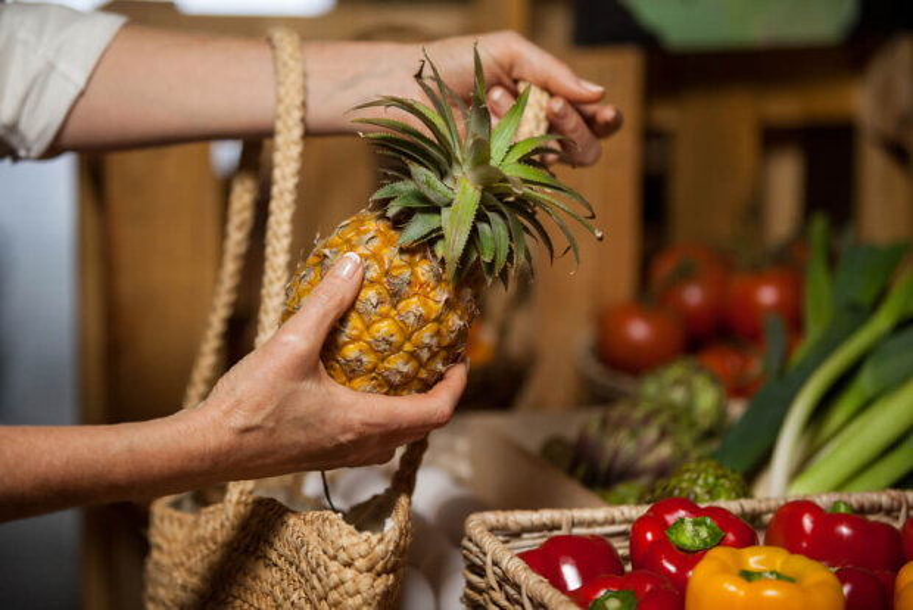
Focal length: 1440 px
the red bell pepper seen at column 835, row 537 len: 8.6 centimeters
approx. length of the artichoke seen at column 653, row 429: 15.2 centimeters
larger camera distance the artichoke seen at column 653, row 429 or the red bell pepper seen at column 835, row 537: the artichoke
